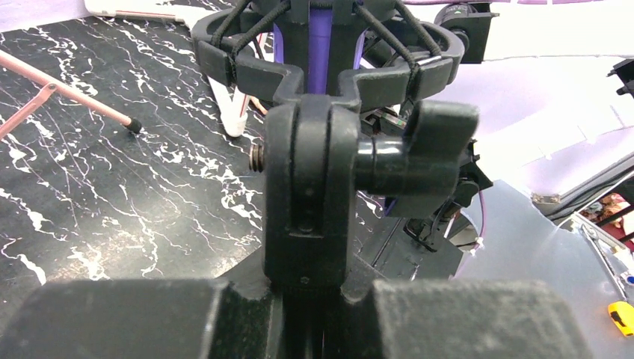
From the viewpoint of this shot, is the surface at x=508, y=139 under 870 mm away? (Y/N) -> Y
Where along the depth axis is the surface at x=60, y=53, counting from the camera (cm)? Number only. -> 56.2
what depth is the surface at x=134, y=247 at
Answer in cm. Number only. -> 40.8
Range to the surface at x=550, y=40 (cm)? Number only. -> 37.5
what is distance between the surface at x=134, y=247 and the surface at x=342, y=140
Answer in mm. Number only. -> 427
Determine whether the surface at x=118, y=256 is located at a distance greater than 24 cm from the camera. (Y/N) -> Y
